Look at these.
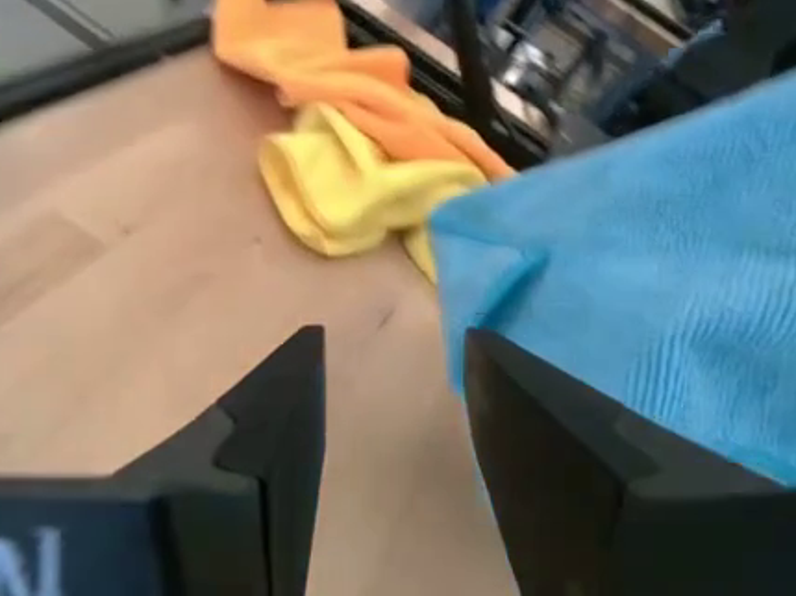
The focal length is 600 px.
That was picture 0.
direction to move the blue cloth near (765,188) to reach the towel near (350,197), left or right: left
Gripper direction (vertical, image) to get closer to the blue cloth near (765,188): up.
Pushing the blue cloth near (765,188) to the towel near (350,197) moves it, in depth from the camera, farther
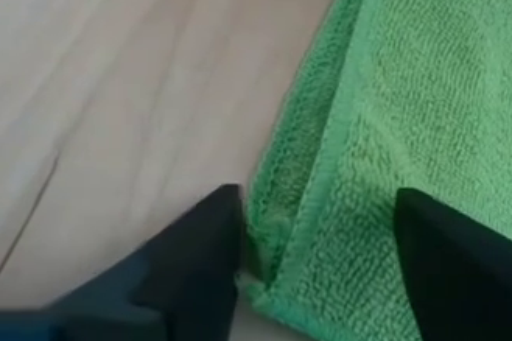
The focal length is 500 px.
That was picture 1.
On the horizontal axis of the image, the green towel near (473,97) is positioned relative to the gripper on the right.
